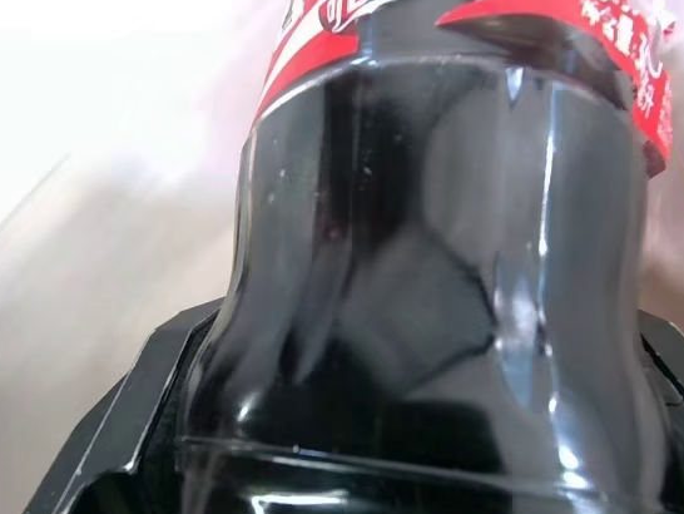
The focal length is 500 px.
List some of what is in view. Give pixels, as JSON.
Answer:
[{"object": "dark cola bottle", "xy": [441, 283]}]

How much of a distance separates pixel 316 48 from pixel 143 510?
0.211ft

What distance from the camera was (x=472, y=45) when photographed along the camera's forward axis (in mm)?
62

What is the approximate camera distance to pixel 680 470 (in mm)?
60

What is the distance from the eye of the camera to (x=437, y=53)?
0.06 metres

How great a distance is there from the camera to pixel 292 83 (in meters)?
0.07

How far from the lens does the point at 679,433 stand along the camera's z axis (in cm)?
6.3

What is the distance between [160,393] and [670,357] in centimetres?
7.1

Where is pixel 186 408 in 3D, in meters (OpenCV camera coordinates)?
(-0.020, 0.019, 0.062)

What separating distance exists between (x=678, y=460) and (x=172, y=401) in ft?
0.22

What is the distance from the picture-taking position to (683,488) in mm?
60

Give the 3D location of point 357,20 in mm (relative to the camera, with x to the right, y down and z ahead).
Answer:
(2, -32, 68)

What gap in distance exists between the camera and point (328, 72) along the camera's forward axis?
6.5 centimetres

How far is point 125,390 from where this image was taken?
0.214ft

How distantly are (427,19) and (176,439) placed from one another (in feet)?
0.21
